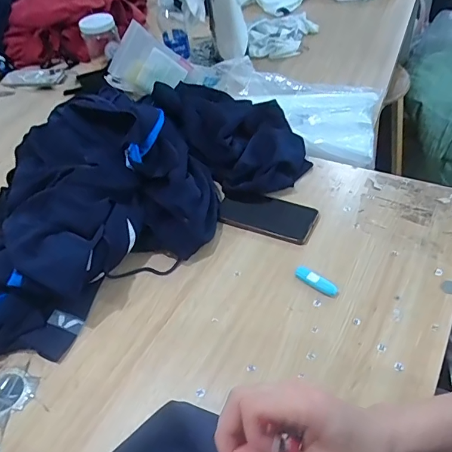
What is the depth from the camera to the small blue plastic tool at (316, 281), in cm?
61.3
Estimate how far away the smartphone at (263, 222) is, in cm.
69.9
